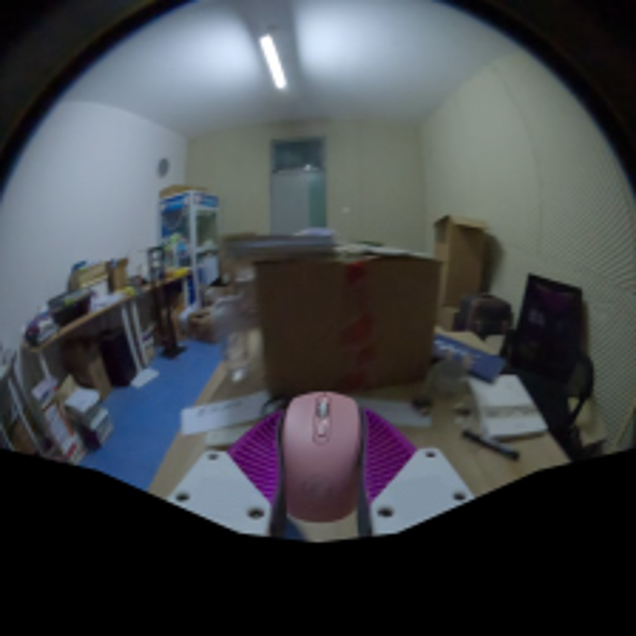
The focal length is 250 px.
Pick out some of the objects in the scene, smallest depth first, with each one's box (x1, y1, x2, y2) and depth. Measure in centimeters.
black marker pen: [463, 429, 520, 460], 31.0 cm
white notebook: [468, 375, 548, 440], 40.9 cm
white paper sheet: [352, 395, 432, 426], 48.8 cm
brown cardboard box: [256, 256, 440, 395], 51.0 cm
white paper sheet: [182, 392, 270, 434], 51.1 cm
black bag: [454, 292, 514, 338], 158.1 cm
brown cardboard box: [108, 258, 128, 292], 179.7 cm
brown cardboard box: [434, 216, 486, 307], 186.3 cm
brown cardboard box: [437, 307, 460, 332], 205.1 cm
brown cardboard box: [187, 309, 219, 344], 245.3 cm

